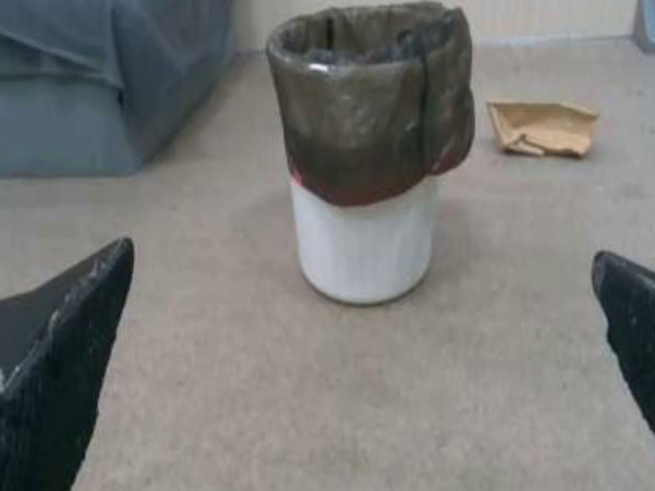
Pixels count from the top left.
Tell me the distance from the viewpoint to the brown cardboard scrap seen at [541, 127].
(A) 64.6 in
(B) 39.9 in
B
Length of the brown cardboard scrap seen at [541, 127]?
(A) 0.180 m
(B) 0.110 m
A
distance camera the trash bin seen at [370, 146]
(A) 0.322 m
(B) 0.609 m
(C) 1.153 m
B
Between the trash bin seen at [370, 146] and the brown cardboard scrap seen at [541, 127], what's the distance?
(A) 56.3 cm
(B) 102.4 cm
A
